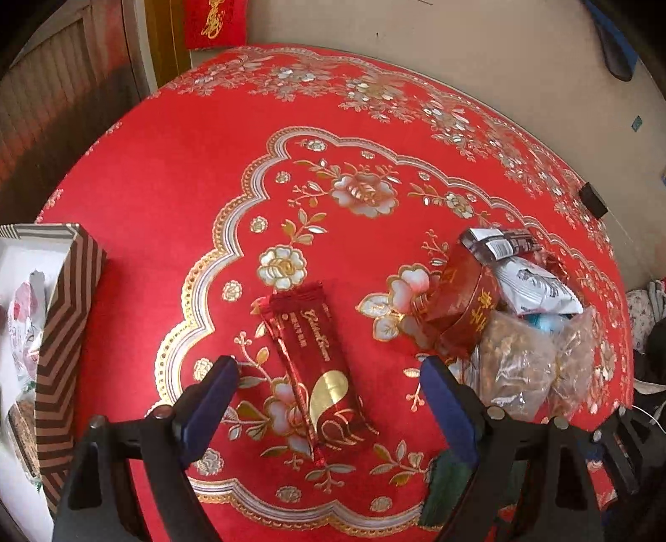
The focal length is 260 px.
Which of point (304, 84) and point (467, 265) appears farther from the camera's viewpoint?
point (304, 84)

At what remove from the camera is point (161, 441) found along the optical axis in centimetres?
4.9

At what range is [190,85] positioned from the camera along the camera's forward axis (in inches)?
9.09

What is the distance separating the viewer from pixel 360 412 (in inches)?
4.31

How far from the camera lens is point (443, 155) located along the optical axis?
22.5 centimetres

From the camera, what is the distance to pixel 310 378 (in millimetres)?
109

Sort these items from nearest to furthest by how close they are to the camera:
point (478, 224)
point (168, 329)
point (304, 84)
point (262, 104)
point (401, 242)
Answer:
point (168, 329), point (401, 242), point (478, 224), point (262, 104), point (304, 84)

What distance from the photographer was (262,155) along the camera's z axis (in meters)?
0.179

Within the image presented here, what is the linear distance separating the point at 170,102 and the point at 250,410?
0.322 meters

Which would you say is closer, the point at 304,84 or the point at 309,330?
the point at 309,330

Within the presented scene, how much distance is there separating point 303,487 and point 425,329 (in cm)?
10.1

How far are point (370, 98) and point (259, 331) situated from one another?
283 millimetres

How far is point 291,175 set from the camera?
0.174 metres

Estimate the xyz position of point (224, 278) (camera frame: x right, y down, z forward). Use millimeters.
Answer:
(-60, 4, 133)

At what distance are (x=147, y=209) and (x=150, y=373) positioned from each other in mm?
112

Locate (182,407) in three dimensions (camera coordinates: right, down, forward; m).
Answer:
(-0.050, 0.044, 0.065)

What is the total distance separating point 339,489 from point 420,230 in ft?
0.549

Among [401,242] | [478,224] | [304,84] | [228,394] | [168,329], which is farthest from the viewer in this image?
[304,84]

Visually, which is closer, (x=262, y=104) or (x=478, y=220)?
(x=478, y=220)

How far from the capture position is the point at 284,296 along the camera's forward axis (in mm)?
131

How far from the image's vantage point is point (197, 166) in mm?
167

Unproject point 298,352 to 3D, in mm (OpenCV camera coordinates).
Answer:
(-16, 38, 115)

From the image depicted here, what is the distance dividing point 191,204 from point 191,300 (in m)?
0.069
